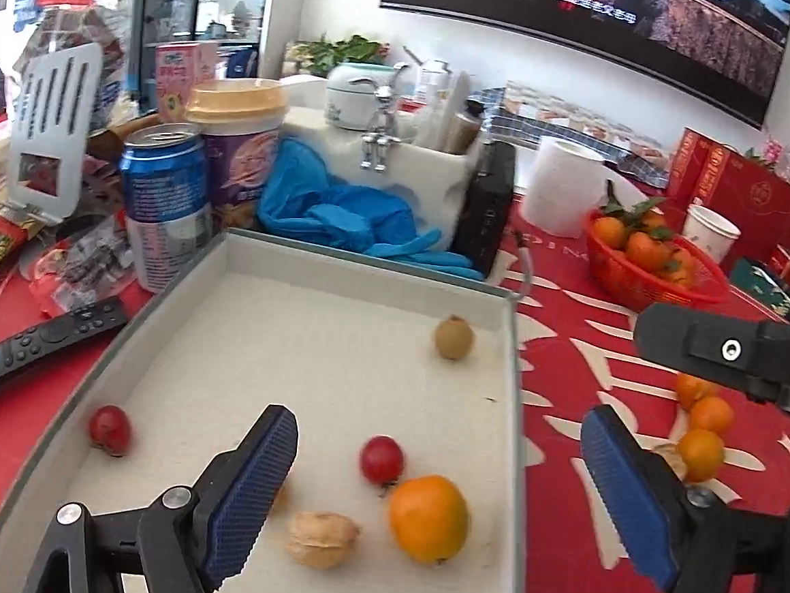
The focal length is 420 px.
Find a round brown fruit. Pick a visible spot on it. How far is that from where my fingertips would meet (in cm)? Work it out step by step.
Where the fingertips would meet: at (436, 409), depth ≈ 13.1 cm
Round brown fruit: at (452, 337), depth ≈ 25.2 cm
Ahead = object depth − fingertip depth = 25.2 − 13.1 = 12.1 cm
Right of the fingertips ≈ 0.9 cm
Down from the fingertips ≈ -1.3 cm
Distance = √(ahead² + right² + down²) = √(12.1² + 0.9² + (-1.3)²) = 12.2 cm
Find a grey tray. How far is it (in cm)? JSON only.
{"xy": [513, 379], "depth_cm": 21.5}
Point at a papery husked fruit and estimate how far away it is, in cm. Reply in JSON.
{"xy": [319, 540], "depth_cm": 13.5}
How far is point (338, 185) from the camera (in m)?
0.318
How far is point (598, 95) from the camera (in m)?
1.633
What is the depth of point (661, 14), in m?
1.300
